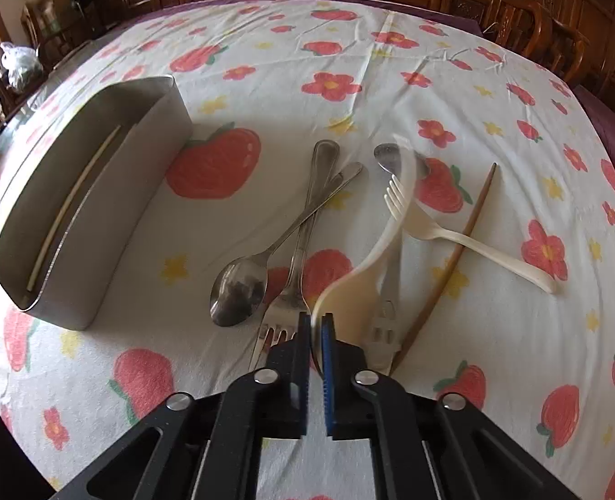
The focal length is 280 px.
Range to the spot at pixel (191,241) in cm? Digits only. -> 17.2
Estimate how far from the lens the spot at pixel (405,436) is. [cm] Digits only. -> 5.4
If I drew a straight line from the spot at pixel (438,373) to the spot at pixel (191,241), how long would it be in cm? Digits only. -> 17.0
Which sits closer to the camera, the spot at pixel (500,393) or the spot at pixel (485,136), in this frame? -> spot at pixel (500,393)
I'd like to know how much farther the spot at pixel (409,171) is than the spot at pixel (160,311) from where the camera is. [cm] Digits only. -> 2.7
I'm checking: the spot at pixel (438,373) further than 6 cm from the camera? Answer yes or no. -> Yes
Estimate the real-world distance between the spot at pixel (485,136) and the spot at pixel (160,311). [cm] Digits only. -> 30.3
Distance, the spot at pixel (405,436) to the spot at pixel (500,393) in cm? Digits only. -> 12.2
